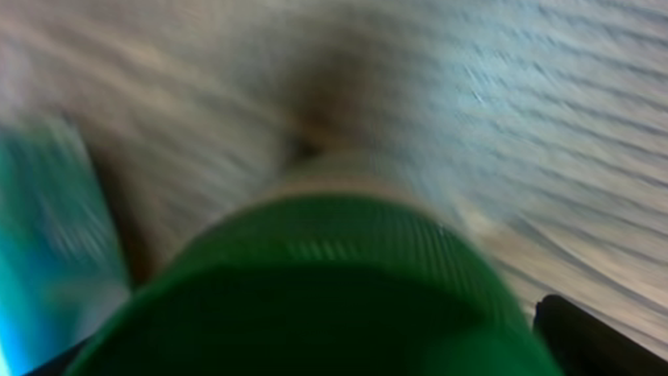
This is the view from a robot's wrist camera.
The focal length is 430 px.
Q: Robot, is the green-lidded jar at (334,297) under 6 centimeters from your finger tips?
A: Yes.
